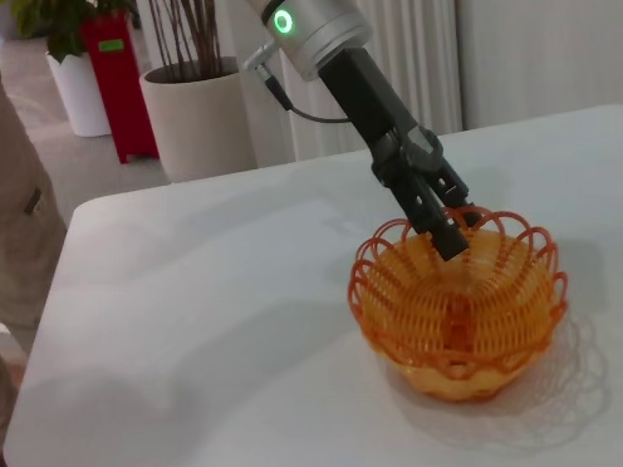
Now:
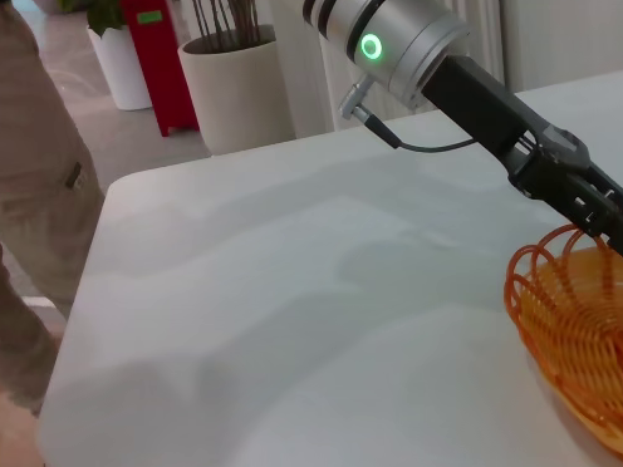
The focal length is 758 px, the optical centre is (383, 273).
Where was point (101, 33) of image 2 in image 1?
[60, 59]
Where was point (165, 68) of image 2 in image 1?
[125, 96]
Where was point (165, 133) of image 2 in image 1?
[123, 160]
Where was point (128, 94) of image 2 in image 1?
[87, 121]
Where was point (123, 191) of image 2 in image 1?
[87, 214]
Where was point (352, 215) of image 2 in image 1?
[315, 240]
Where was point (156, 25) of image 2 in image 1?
[117, 54]
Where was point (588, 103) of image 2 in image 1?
[540, 139]
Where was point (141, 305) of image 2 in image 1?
[106, 325]
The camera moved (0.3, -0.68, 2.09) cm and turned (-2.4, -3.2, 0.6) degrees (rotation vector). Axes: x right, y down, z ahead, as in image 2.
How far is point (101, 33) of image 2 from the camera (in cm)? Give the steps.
Match in image 1: (60, 59)
Lens distortion: small
With the camera's turn undone = (60, 59) rotated by (2.4, 3.2, -0.6) degrees = (103, 33)
Disparity in x = 103 - 101 = 2 px, too small to triangulate
Depth ~ 294.2 cm
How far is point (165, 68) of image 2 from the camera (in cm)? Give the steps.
Match in image 1: (125, 96)
Lens distortion: small
With the camera's turn undone = (125, 96) rotated by (2.4, 3.2, -0.6) degrees = (167, 68)
Disparity in x = 167 - 165 = 2 px, too small to triangulate
Depth ~ 282.2 cm
